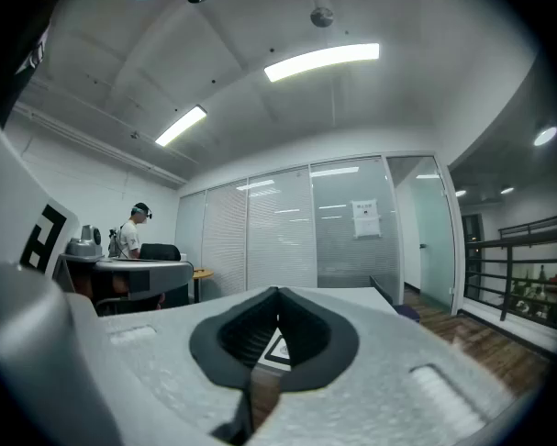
Please identify which of the spot at [226, 284] and the spot at [344, 175] is nearest the camera. Answer in a sentence. That's the spot at [344, 175].
From the camera, how far is the spot at [310, 268] (m)? Answer in a sentence. The depth is 1.84 m.
How far away from the viewer does the spot at [390, 159] sit (m)? Answer in a sentence. That's 1.68 m.
I want to know how far the spot at [286, 179] is from the camera. [m] Tell me briefly. 2.17 m from the camera.
what depth is the spot at [193, 122] at
[m] Tell me briefly. About 1.58 m from the camera.
How far does the camera sit from the spot at [189, 98] (m)? Tell me briefly. Approximately 1.81 m.
